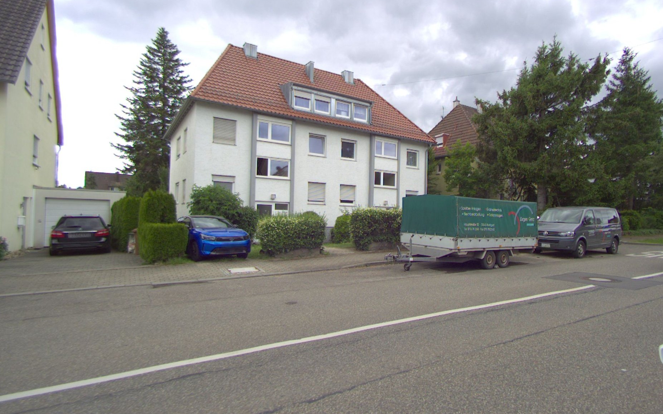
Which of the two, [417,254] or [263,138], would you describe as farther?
[263,138]

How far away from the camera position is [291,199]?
1984cm

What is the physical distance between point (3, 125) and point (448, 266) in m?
15.3

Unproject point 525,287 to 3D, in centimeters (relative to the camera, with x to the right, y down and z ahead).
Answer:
(418, 165, 754)

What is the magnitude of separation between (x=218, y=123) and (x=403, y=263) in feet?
39.4

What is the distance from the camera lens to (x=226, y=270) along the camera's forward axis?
937 centimetres

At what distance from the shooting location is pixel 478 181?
27.2 metres

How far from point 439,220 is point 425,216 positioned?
530 millimetres

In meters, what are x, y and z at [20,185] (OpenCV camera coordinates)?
(-12.58, -0.83, 14.38)

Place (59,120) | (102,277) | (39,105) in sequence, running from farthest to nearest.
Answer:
(59,120) > (39,105) > (102,277)

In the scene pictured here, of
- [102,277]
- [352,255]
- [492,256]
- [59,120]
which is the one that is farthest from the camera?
[59,120]

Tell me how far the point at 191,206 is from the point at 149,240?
703cm

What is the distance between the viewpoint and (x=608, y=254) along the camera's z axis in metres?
13.8

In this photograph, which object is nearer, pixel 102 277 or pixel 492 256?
pixel 102 277

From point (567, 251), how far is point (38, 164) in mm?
24935

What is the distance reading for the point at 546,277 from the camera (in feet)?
28.4

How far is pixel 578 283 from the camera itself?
794 centimetres

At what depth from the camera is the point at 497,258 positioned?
10.9 metres

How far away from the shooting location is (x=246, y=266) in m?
10.1

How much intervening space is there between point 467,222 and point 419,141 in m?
16.2

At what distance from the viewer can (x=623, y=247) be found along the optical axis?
664 inches

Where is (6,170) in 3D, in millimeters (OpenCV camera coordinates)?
(-11475, -1235, 12567)
